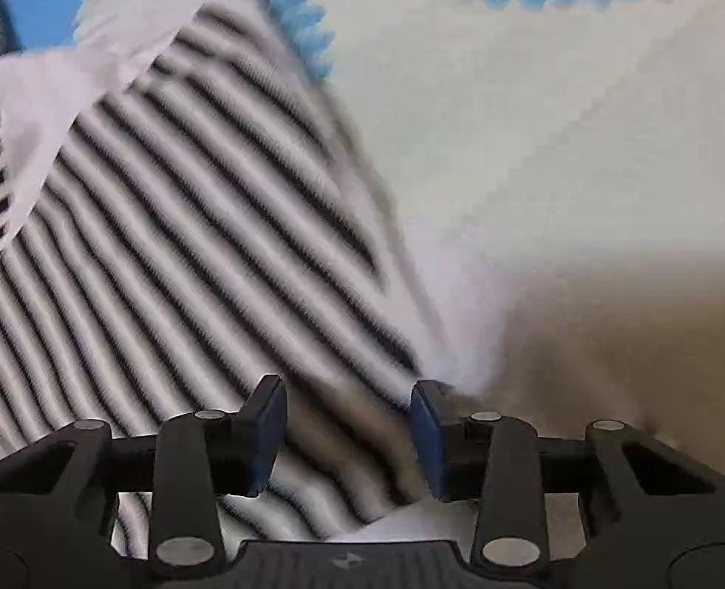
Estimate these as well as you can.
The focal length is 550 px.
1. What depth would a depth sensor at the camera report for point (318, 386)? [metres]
0.188 m.
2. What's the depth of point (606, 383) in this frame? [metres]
0.165 m.
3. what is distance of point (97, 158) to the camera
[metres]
0.219 m.
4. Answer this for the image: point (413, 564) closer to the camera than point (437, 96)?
Yep.
